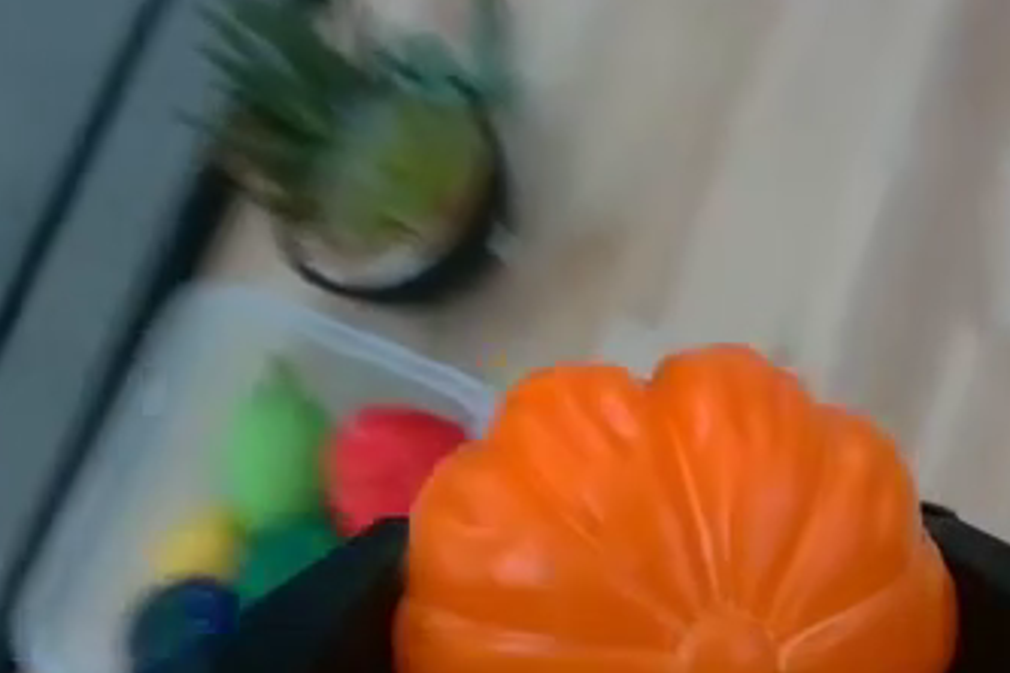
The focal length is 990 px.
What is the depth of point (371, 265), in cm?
38.4
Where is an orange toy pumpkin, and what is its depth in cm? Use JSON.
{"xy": [674, 629], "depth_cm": 7.7}
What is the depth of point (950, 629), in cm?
8.8
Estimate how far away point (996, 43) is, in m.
0.376
